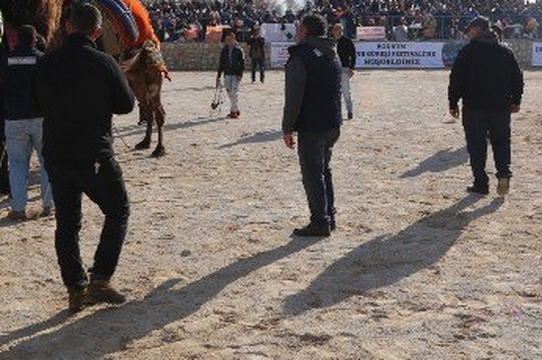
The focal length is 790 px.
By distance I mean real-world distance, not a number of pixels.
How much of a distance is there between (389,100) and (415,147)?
6016 millimetres

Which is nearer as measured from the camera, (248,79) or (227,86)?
(227,86)

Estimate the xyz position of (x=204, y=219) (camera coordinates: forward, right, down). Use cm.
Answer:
(740, -60, 36)

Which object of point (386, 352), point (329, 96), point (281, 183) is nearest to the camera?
point (386, 352)

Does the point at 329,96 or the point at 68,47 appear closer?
the point at 68,47

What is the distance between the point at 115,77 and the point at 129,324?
153cm

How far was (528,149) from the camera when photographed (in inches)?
420

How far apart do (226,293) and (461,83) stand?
3941 mm

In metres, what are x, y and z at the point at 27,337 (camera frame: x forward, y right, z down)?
(4.92, -1.42, 0.92)

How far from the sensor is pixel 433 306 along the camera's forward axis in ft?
16.7

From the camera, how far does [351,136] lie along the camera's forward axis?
39.0 feet

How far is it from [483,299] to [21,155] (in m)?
4.26

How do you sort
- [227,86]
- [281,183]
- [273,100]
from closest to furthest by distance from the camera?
[281,183] → [227,86] → [273,100]

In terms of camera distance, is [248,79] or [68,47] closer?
[68,47]

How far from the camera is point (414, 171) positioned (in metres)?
9.30

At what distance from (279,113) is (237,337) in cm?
1041

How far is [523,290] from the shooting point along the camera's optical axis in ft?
17.5

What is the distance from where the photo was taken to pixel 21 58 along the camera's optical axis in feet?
23.3

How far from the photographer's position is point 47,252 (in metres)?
6.53

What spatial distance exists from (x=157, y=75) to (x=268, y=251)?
474 centimetres

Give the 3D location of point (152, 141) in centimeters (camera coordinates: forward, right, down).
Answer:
(1193, -173, -57)

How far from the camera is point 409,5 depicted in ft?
102

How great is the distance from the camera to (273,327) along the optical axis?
15.9 feet
